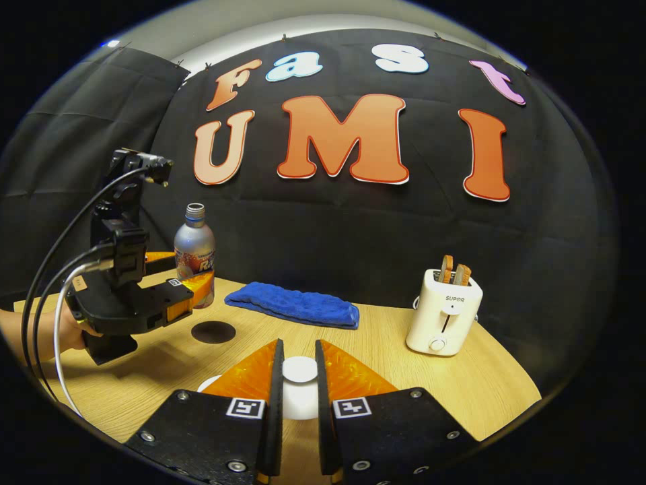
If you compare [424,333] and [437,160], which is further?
[437,160]

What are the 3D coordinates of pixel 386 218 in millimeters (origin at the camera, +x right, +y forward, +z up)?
(164, 533, 69)

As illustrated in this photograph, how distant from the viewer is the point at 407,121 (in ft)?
1.493

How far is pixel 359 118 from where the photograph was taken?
501 millimetres

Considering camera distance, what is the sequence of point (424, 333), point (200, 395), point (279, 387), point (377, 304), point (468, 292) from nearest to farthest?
point (200, 395), point (279, 387), point (468, 292), point (424, 333), point (377, 304)

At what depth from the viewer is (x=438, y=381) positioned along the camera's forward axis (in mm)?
249

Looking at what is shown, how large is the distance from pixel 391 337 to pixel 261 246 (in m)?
0.481

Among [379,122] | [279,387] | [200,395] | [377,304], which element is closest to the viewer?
[200,395]

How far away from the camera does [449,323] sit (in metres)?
0.311

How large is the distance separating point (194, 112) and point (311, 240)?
2.978 feet

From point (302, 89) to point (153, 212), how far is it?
3.013 ft

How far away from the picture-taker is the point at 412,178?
19.09 inches

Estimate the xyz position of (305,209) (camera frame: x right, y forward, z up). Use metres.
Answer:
(-0.049, 0.601, 0.107)

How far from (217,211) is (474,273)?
2.760ft

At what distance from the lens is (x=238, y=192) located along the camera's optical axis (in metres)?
0.657

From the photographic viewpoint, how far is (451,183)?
0.447 meters

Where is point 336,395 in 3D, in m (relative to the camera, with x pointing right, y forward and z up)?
(0.009, 0.078, -0.082)

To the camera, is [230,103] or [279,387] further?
[230,103]

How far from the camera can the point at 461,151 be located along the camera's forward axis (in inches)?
16.33

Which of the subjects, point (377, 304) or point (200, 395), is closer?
point (200, 395)

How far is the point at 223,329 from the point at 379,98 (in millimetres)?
783

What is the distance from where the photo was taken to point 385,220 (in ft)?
1.756

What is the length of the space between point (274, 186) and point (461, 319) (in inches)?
24.03
